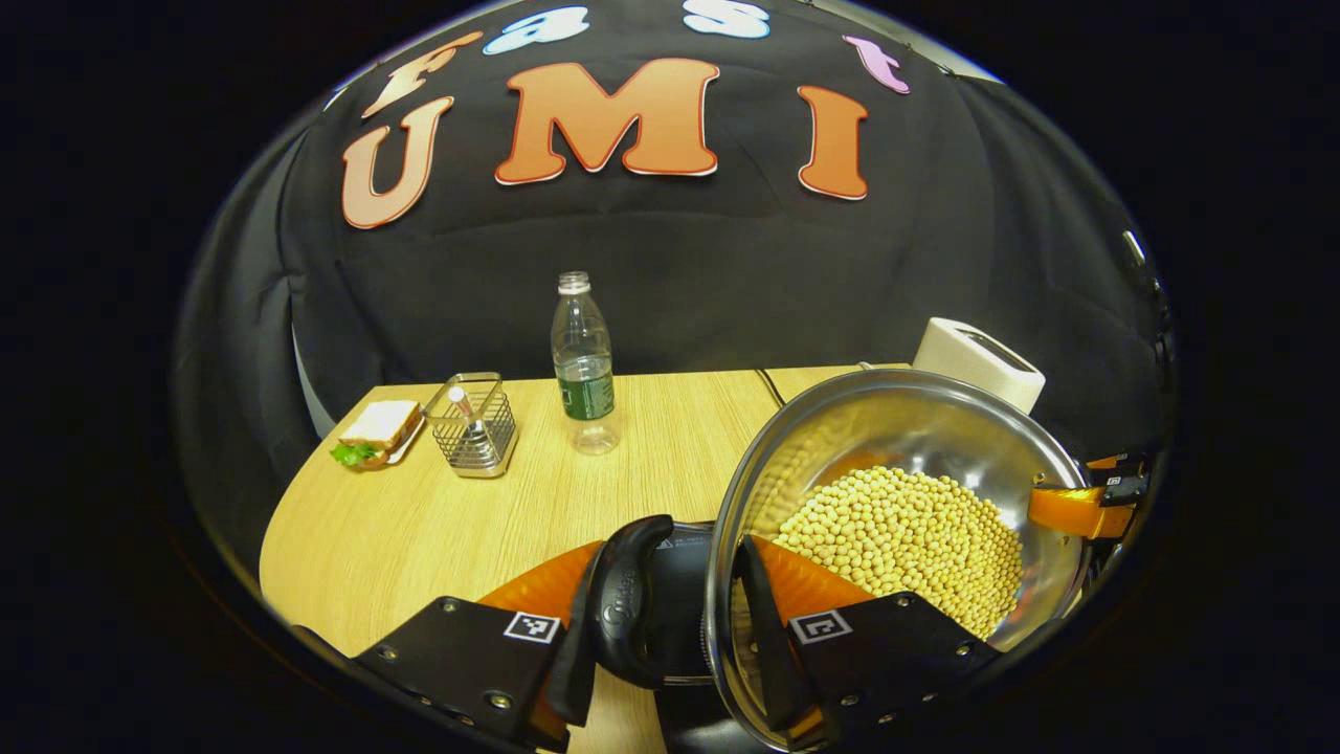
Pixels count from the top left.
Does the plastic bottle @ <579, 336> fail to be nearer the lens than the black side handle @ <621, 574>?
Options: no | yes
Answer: yes
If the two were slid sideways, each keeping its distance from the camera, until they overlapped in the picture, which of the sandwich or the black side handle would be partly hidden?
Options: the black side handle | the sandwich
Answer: the sandwich
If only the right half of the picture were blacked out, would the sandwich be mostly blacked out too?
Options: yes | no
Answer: no
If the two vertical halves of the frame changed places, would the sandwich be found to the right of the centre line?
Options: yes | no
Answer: yes
